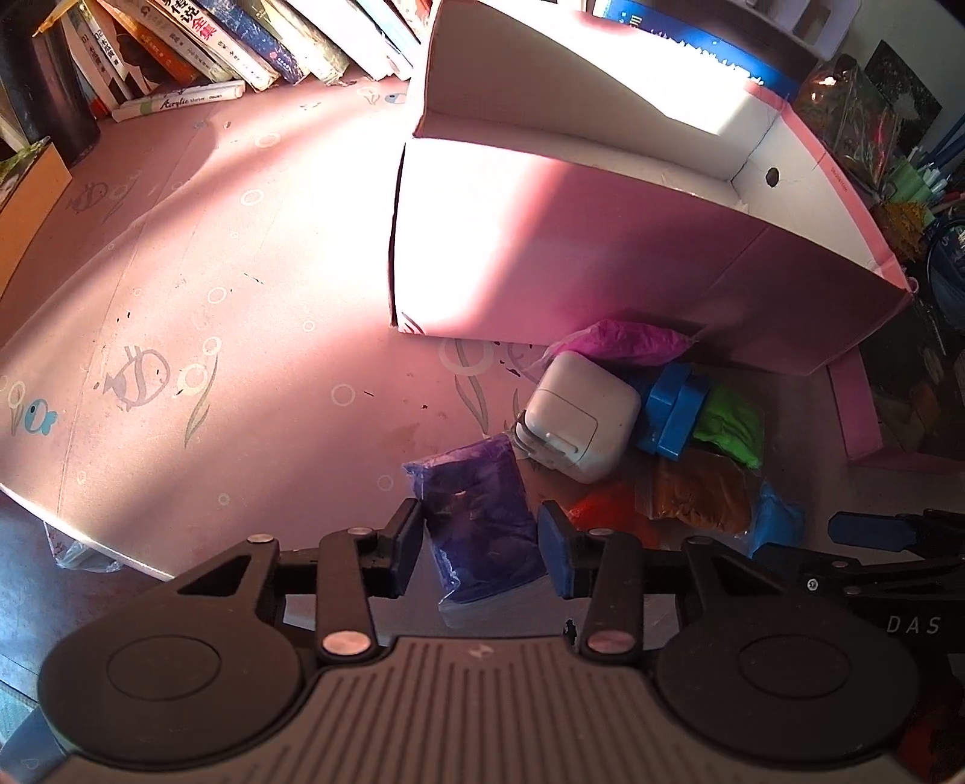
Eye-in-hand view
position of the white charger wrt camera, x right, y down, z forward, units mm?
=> [40, 8, 180]
